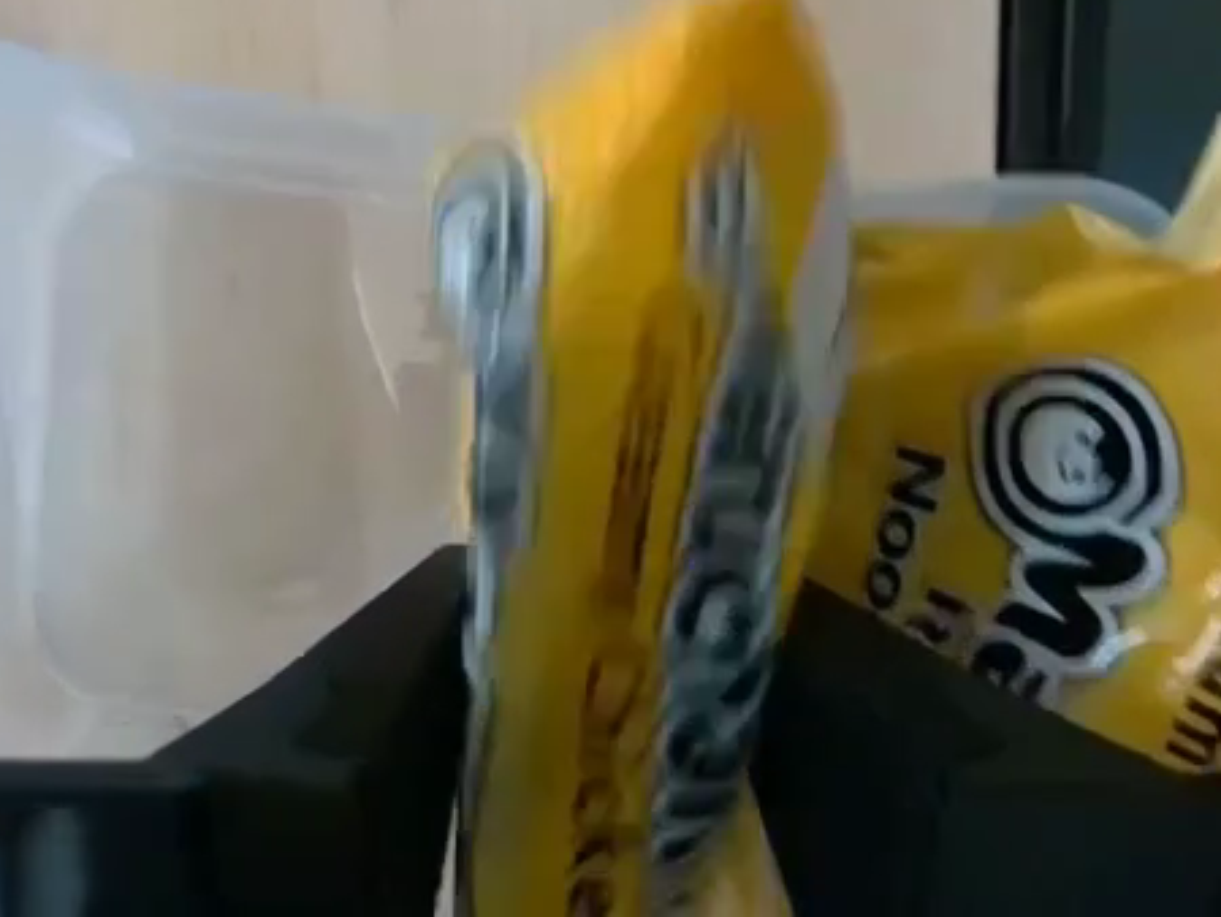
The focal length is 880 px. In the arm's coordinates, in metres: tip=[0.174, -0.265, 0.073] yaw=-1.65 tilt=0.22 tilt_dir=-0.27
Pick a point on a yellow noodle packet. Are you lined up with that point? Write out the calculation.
Yellow noodle packet: at (644, 430)
Going straight down, the gripper lands at: (608, 589)
Offset right in the image ≈ -0.003 m
Offset up in the image ≈ 0.026 m
Image right, in the arm's axes = (cos(yaw), sin(yaw)) = (cos(-1.65), sin(-1.65)) = (-0.079, -0.997)
Image up, in the arm's axes = (-sin(yaw), cos(yaw)) = (0.997, -0.079)
Move = offset right × image right + offset up × image up = -0.003 × (-0.079, -0.997) + 0.026 × (0.997, -0.079) = (0.026, 0.001) m
Goal = tip + move = (0.174, -0.265) + (0.026, 0.001) = (0.200, -0.264) m
Distance to move = √(0.026² + 0.001²) = 0.026 m
Lined up (within 0.02 m)? 0.026 ≥ 0.02, so no
